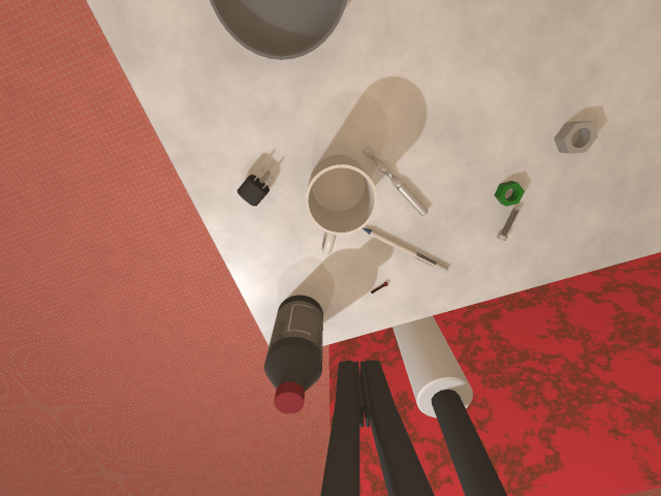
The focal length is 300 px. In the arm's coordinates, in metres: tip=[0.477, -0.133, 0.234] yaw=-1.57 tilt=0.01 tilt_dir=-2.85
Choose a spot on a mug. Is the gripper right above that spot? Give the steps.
Mug: pixel (340, 198)
Spot straight below the gripper: (336, 201)
Offset right in the image ≈ 0.004 m
Offset up in the image ≈ 0.003 m
Image right, in the arm's axes = (cos(yaw), sin(yaw)) = (cos(-1.57), sin(-1.57)) = (0.001, -1.000)
Image up, in the arm's axes = (-sin(yaw), cos(yaw)) = (1.000, 0.001)
Move = offset right × image right + offset up × image up = 0.004 × (0.001, -1.000) + 0.003 × (1.000, 0.001) = (0.003, -0.004) m
Goal = tip + move = (0.477, -0.133) + (0.003, -0.004) = (0.480, -0.137) m
Distance to move = √(0.003² + (-0.004)²) = 0.005 m
Lined up (within 0.02 m)? 0.005 < 0.02, so yes
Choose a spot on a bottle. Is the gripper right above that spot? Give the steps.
Bottle: pixel (295, 351)
Spot straight below the gripper: (336, 201)
Offset right in the image ≈ -0.050 m
Offset up in the image ≈ -0.138 m
Image right, in the arm's axes = (cos(yaw), sin(yaw)) = (cos(-1.57), sin(-1.57)) = (0.001, -1.000)
Image up, in the arm's axes = (-sin(yaw), cos(yaw)) = (1.000, 0.001)
Move = offset right × image right + offset up × image up = -0.050 × (0.001, -1.000) + (-0.138) × (1.000, 0.001) = (-0.138, 0.050) m
Goal = tip + move = (0.477, -0.133) + (-0.138, 0.050) = (0.339, -0.083) m
Distance to move = √((-0.138)² + 0.050²) = 0.147 m
Lined up (within 0.02 m)? 0.147 ≥ 0.02, so no
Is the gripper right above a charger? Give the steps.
Charger: pixel (254, 188)
Spot straight below the gripper: (336, 201)
Offset right in the image ≈ -0.092 m
Offset up in the image ≈ 0.024 m
Image right, in the arm's axes = (cos(yaw), sin(yaw)) = (cos(-1.57), sin(-1.57)) = (0.001, -1.000)
Image up, in the arm's axes = (-sin(yaw), cos(yaw)) = (1.000, 0.001)
Move = offset right × image right + offset up × image up = -0.092 × (0.001, -1.000) + 0.024 × (1.000, 0.001) = (0.024, 0.092) m
Goal = tip + move = (0.477, -0.133) + (0.024, 0.092) = (0.501, -0.041) m
Distance to move = √(0.024² + 0.092²) = 0.095 m
Lined up (within 0.02 m)? 0.095 ≥ 0.02, so no
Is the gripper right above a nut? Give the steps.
Nut: pixel (513, 196)
Spot straight below the gripper: (336, 201)
Offset right in the image ≈ 0.216 m
Offset up in the image ≈ 0.000 m
Image right, in the arm's axes = (cos(yaw), sin(yaw)) = (cos(-1.57), sin(-1.57)) = (0.001, -1.000)
Image up, in the arm's axes = (-sin(yaw), cos(yaw)) = (1.000, 0.001)
Move = offset right × image right + offset up × image up = 0.216 × (0.001, -1.000) + 0.000 × (1.000, 0.001) = (0.000, -0.216) m
Goal = tip + move = (0.477, -0.133) + (0.000, -0.216) = (0.477, -0.349) m
Distance to move = √(0.000² + (-0.216)²) = 0.216 m
Lined up (within 0.02 m)? 0.216 ≥ 0.02, so no
